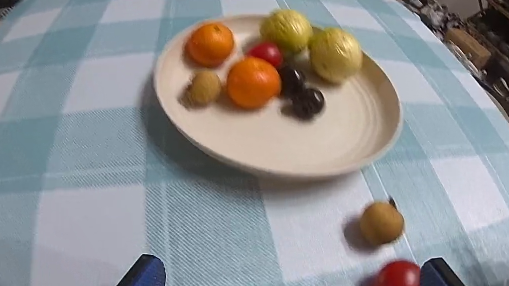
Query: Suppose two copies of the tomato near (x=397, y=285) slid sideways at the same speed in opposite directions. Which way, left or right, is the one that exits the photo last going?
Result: left
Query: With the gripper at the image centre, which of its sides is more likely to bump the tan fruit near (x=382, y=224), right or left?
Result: right
